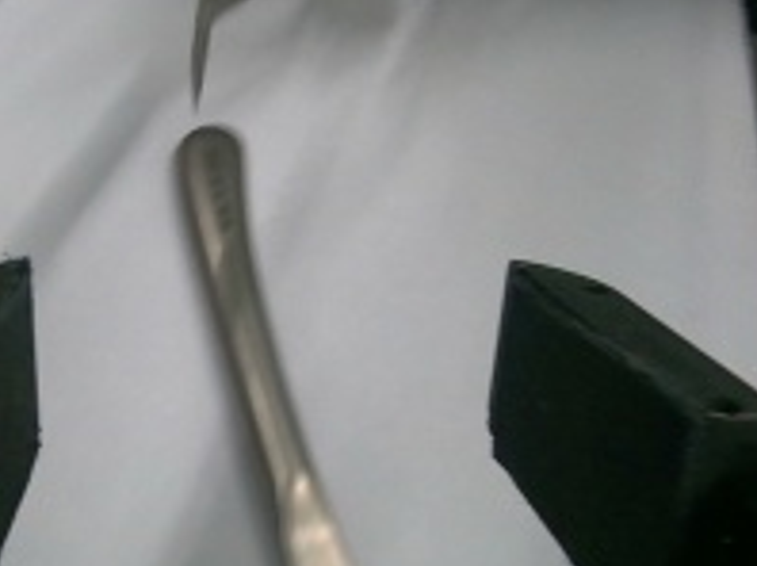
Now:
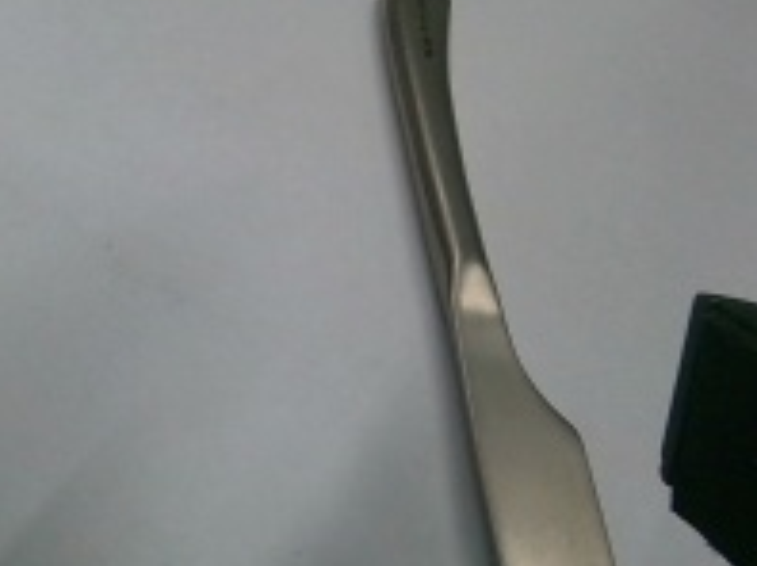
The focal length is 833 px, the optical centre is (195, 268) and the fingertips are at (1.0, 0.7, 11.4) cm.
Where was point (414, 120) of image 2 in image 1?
[216, 302]
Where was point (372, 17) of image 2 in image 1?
[168, 173]
